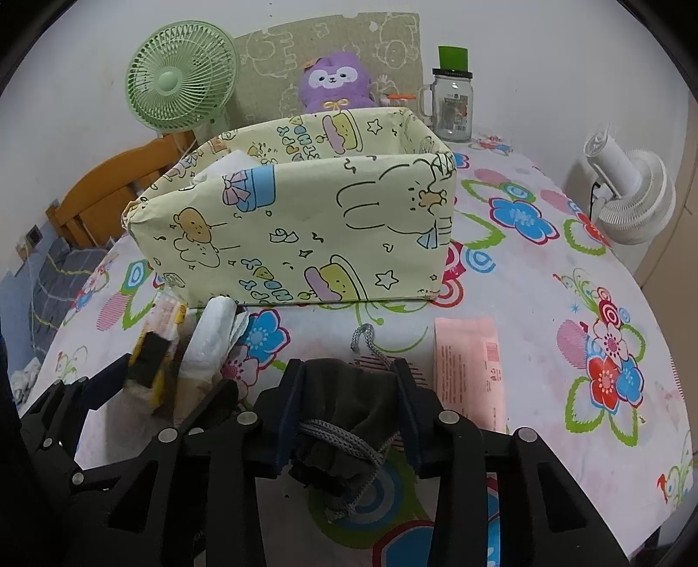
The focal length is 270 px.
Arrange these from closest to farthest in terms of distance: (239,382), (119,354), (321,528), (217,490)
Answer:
(217,490), (321,528), (239,382), (119,354)

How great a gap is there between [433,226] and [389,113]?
0.15m

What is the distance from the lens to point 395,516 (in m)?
0.09

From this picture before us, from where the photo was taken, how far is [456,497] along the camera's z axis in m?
0.04

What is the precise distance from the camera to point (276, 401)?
8.5 centimetres

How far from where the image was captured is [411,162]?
102mm

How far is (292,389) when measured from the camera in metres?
0.09

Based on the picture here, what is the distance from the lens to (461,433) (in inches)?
2.63

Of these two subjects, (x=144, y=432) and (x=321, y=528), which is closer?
(x=321, y=528)

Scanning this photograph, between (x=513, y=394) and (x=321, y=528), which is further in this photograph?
(x=513, y=394)

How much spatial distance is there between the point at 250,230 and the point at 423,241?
0.296ft

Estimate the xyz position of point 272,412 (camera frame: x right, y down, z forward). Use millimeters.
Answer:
(-24, 37, 80)

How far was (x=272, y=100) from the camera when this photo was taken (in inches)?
18.39

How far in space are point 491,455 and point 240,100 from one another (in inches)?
27.76

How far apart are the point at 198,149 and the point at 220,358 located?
0.19 metres

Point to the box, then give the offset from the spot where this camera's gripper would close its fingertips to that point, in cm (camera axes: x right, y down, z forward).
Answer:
[306, 244], offset (-2.3, -6.5, 0.9)

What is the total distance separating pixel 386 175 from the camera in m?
0.11

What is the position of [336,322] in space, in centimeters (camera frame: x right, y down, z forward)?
(-0.7, 1.5, 17.0)

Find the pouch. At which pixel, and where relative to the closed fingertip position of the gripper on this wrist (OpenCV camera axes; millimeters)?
(345,406), offset (-2, 7, -27)
